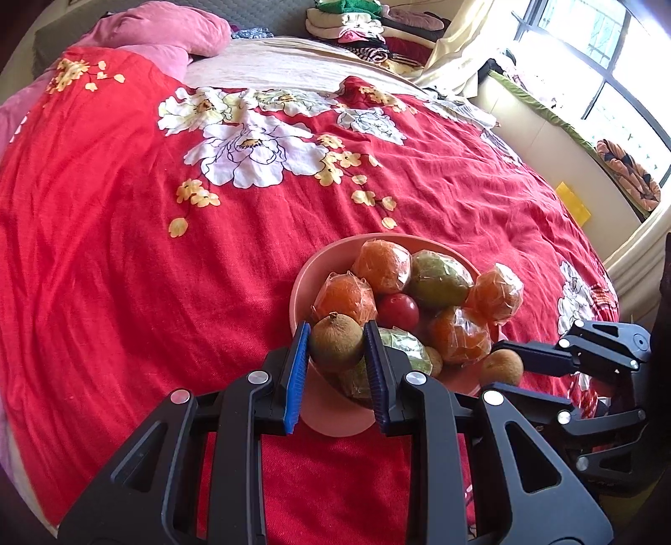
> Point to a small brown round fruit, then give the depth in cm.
x=337, y=342, 10.5 cm
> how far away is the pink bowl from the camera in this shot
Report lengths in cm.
Roughly 16.1 cm from the viewpoint.
